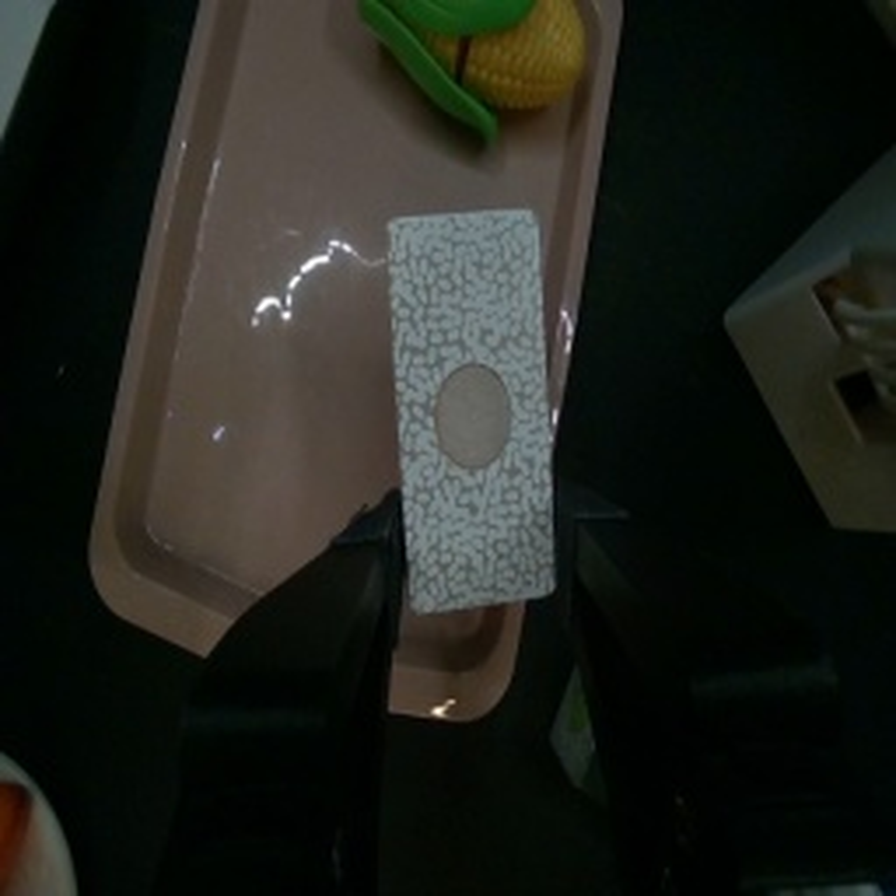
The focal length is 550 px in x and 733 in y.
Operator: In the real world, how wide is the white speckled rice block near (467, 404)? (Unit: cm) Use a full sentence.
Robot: The true width of the white speckled rice block near (467, 404) is 3.3cm.
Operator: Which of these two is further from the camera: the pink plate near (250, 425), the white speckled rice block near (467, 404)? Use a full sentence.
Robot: Looking at the pink plate near (250, 425) and the white speckled rice block near (467, 404), the one further back is the pink plate.
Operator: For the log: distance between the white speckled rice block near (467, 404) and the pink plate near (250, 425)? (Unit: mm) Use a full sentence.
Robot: The distance separating the white speckled rice block near (467, 404) and the pink plate near (250, 425) is roughly 115mm.
